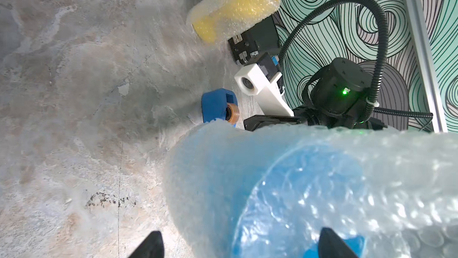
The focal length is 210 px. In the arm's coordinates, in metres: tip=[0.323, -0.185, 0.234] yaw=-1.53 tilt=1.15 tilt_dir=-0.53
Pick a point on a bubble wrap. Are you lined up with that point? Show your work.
Bubble wrap: at (243, 0)
Going straight down, the gripper lands at: (80, 223)
Offset right in the picture: about 0.121 m
Offset up in the picture: about 0.330 m
Picture right, in the arm's axes = (cos(yaw), sin(yaw)) = (cos(-1.53), sin(-1.53)) = (0.041, -0.999)
Picture up, in the arm's axes = (-sin(yaw), cos(yaw)) = (0.999, 0.041)
Move = offset right * picture right + offset up * picture up = 0.121 * (0.041, -0.999) + 0.330 * (0.999, 0.041) = (0.335, -0.107) m
Target = tip + move = (0.323, -0.185) + (0.335, -0.107) = (0.658, -0.292) m
Length of the move = sqrt(0.335^2 + (-0.107)^2) = 0.352 m
Lined up (within 0.02 m)? 0.352 >= 0.02, so no
